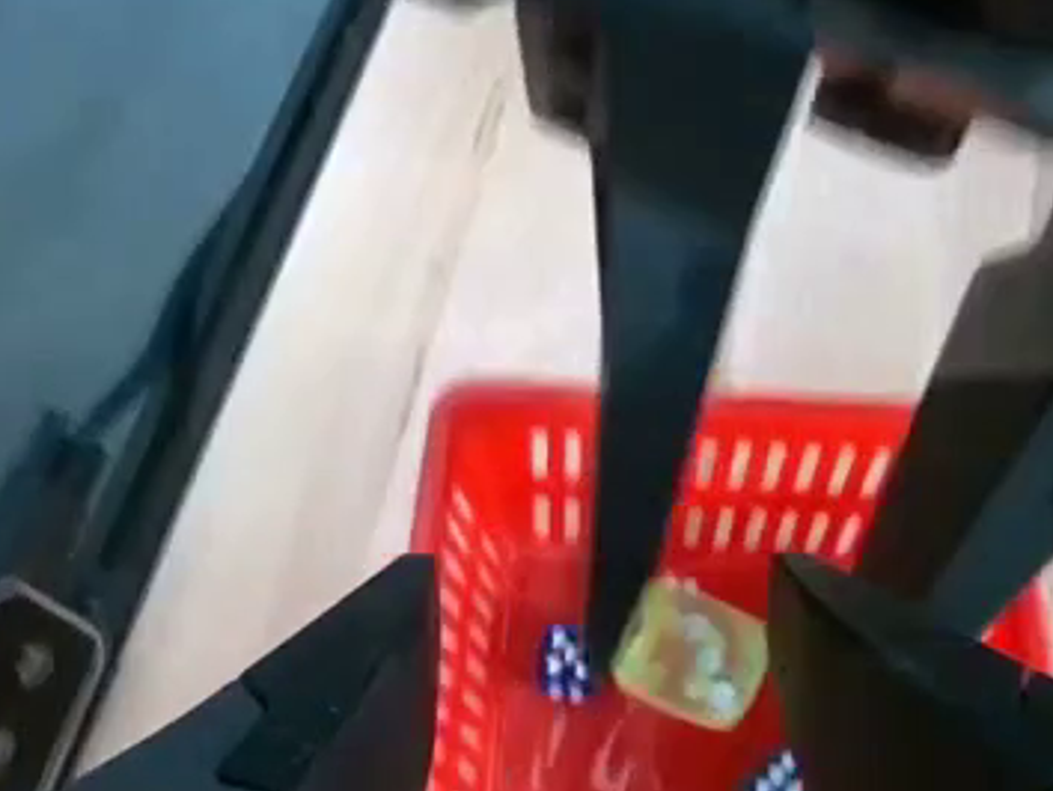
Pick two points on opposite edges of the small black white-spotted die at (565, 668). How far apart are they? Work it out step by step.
Physical size: about 1.6 cm
Endpoints: (565, 625), (565, 700)
Size in the image = 700 - 625 = 75 px
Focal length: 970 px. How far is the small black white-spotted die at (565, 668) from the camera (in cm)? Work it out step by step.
Distance from the camera = focal length * physical size / size in the image = 970 * 1.6 / 75 = 20.7 cm
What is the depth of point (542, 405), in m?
0.197
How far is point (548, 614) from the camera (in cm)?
22.9
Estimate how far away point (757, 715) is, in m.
0.215
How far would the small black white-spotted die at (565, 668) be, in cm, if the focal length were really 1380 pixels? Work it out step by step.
Distance from the camera = focal length * physical size / size in the image = 1380 * 1.6 / 75 = 29.4 cm
